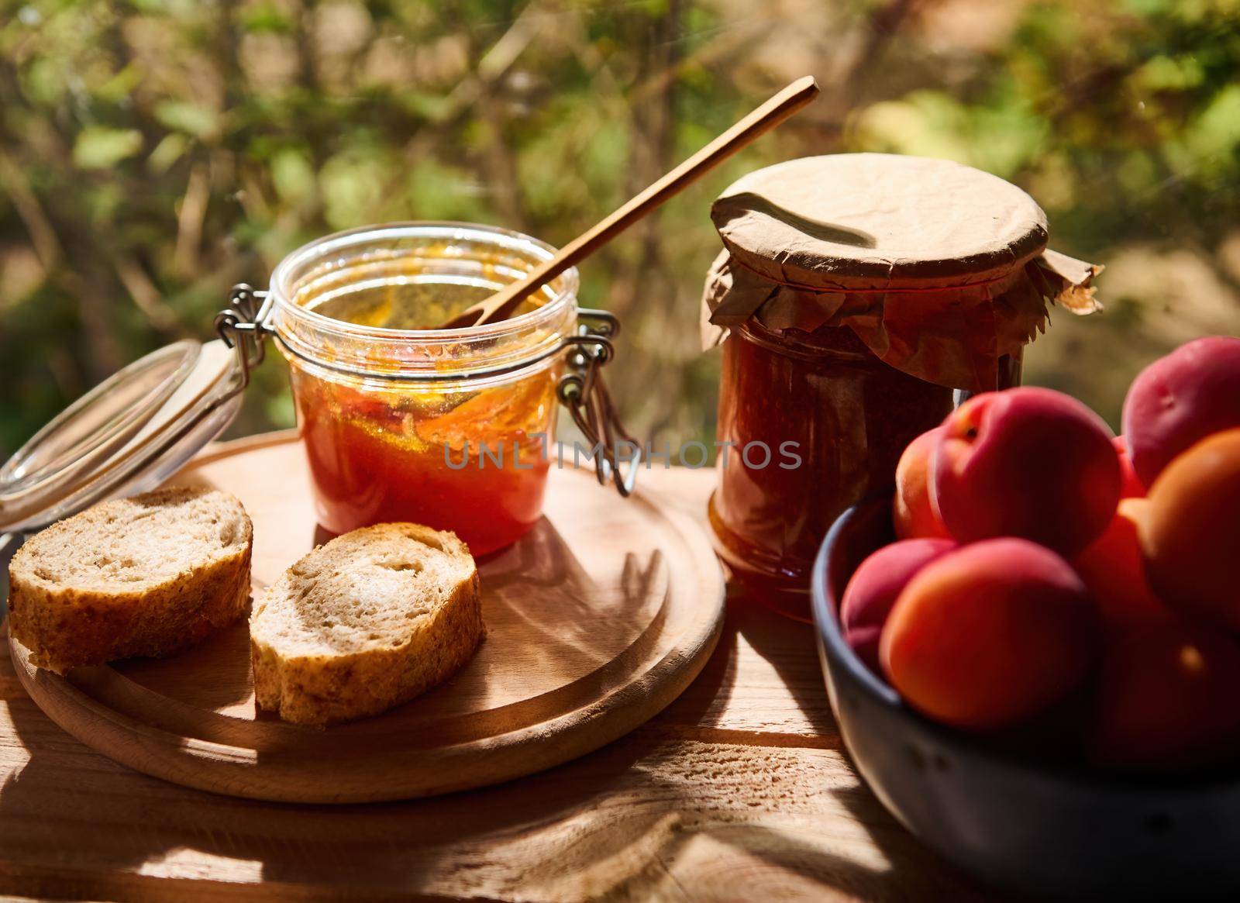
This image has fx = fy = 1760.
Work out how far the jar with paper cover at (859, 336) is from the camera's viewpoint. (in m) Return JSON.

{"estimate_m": 0.455}

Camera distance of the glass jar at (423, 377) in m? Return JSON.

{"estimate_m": 0.501}

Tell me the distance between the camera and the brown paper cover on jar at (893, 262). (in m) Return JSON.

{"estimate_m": 0.443}

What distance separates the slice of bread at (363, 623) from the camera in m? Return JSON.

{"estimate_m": 0.459}

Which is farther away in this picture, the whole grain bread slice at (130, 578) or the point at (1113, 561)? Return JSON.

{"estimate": "whole grain bread slice at (130, 578)"}

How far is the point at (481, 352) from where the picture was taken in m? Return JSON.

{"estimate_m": 0.503}

